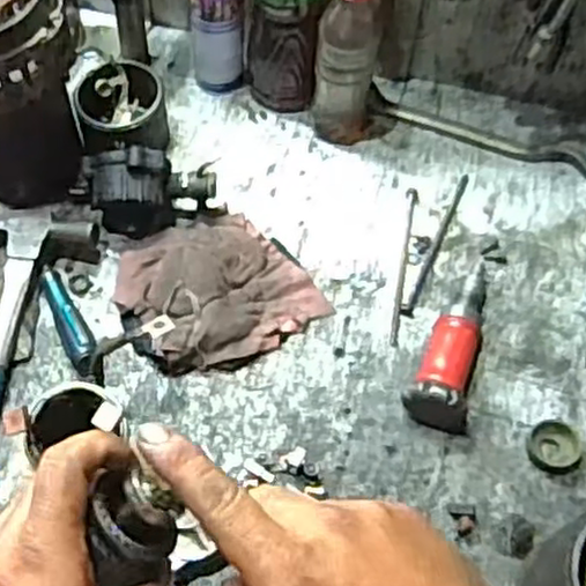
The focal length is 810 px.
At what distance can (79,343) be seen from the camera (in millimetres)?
683

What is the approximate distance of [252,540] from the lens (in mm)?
330

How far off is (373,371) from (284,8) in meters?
0.336

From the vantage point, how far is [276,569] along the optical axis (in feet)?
1.063

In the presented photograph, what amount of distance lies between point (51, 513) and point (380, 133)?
0.598 m

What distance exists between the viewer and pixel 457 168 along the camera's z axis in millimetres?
830

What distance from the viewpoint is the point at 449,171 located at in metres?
0.828

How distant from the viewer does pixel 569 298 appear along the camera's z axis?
76.8cm

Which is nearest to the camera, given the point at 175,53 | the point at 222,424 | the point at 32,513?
the point at 32,513

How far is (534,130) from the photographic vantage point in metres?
0.861

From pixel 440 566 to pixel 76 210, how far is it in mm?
556

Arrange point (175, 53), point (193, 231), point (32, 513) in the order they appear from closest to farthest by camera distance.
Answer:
1. point (32, 513)
2. point (193, 231)
3. point (175, 53)

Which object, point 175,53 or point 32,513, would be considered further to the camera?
point 175,53

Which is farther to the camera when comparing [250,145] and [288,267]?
[250,145]

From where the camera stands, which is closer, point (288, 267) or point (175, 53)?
point (288, 267)

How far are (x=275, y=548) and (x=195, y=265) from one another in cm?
42.5

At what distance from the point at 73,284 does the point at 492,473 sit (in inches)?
15.72

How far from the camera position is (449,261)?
30.82 inches

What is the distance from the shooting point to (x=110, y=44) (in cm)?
90.6

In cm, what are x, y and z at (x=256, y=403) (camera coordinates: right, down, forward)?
(-3.3, 9.6, 70.0)

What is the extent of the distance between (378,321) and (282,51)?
10.97 inches

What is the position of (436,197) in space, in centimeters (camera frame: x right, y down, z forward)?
(13.3, -9.1, 81.2)

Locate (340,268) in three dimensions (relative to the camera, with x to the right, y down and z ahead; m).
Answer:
(0.041, -0.022, 0.771)
